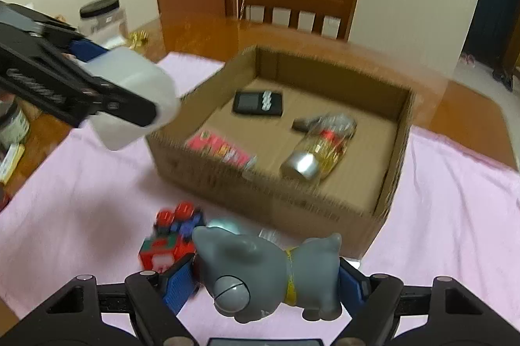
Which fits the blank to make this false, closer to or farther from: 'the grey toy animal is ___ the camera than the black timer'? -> Farther from.
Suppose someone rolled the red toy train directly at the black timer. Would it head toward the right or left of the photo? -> Right.
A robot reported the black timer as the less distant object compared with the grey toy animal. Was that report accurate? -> No.
